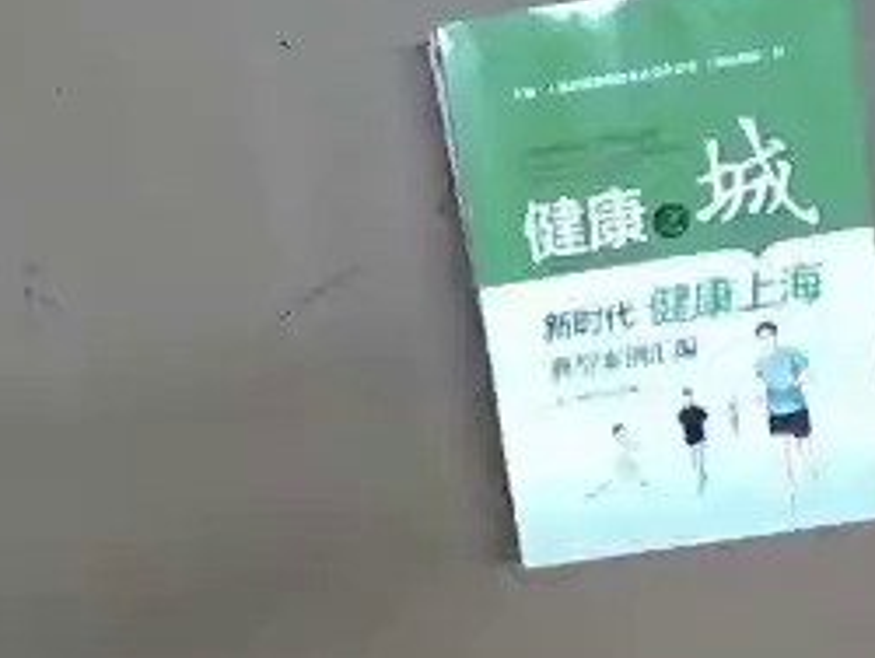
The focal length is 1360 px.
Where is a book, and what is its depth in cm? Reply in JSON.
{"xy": [656, 148], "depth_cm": 57.5}
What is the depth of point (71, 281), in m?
0.623
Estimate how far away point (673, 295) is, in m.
0.586
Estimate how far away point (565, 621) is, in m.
0.649
